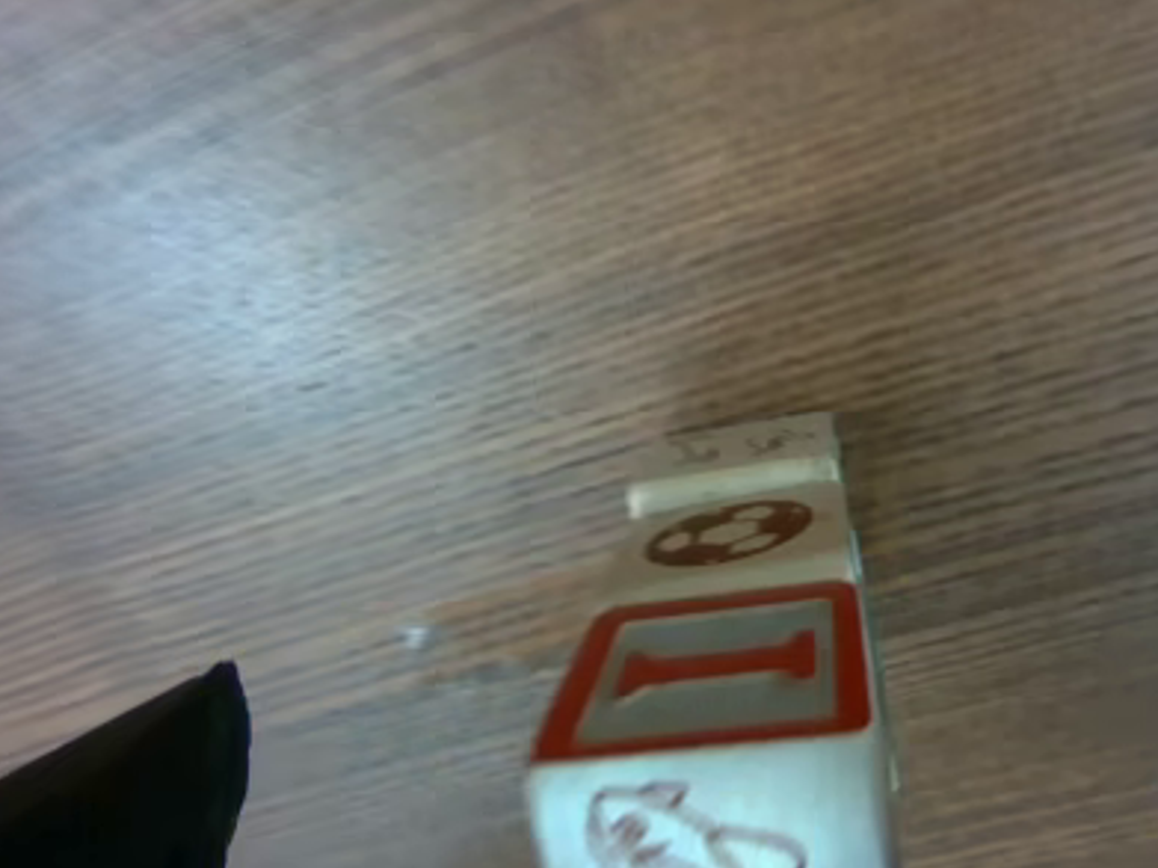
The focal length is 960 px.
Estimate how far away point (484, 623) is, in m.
0.178
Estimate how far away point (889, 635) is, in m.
0.170
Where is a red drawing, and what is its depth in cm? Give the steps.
Position in the image: (682, 863)
Endpoints: (590, 845), (801, 845)
Apparent size = 801 − 590 = 211 px
Real size ≈ 1.7 cm
Depth = focal length × real size / apparent size = 960 × 1.7 / 211 = 7.7 cm
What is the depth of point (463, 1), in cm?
15.8
